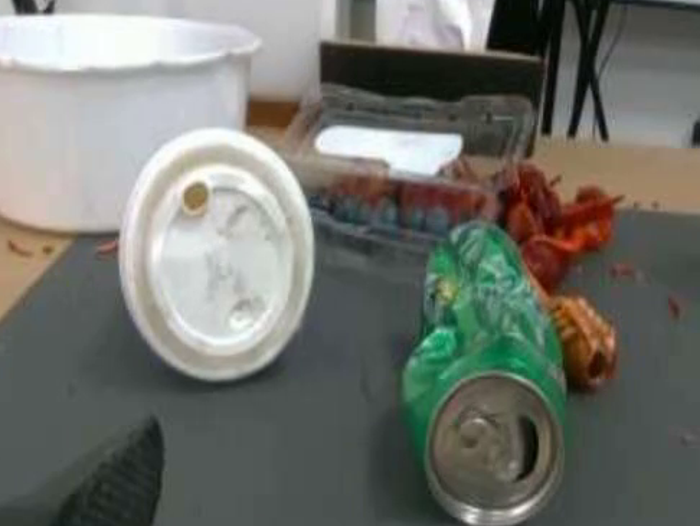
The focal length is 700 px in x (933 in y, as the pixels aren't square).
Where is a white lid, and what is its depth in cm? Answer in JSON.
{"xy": [215, 252], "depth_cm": 32.6}
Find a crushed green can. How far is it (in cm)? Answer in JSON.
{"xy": [486, 397], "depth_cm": 26.2}
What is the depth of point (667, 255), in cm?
53.8
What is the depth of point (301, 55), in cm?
77.3
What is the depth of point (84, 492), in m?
0.091
